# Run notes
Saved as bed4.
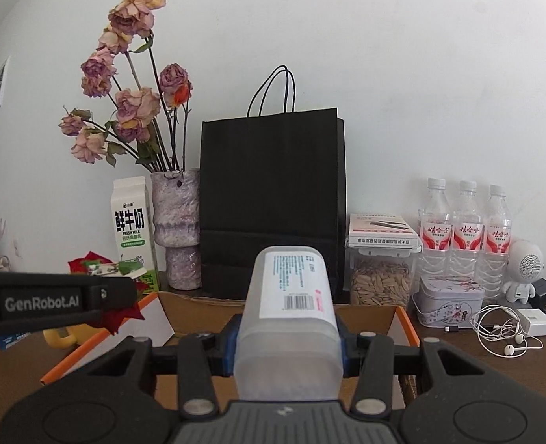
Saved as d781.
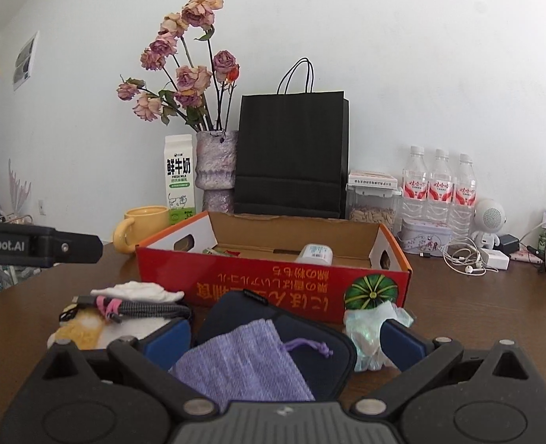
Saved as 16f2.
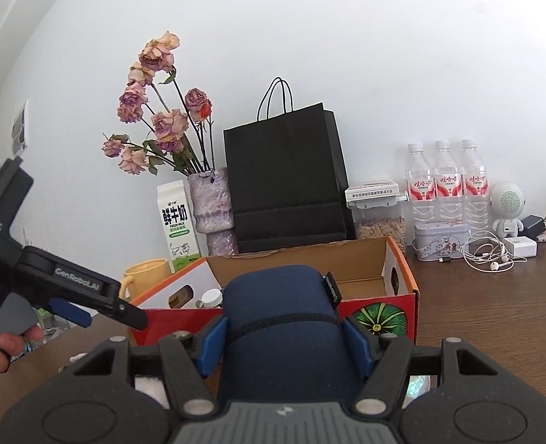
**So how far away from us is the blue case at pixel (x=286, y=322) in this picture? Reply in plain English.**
Roughly 11.1 cm.

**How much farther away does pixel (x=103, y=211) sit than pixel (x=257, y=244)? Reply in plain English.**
Roughly 41.0 cm.

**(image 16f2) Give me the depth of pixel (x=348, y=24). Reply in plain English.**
Somewhere near 59.1 cm.

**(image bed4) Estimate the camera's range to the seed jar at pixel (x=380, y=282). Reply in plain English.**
Maybe 42.3 cm.

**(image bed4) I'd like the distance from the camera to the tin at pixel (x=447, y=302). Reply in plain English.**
It's about 37.7 cm away.

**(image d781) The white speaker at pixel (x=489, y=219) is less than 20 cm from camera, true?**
No.

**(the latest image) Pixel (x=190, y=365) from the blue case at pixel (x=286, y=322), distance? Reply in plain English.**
Estimated: 4.8 cm.

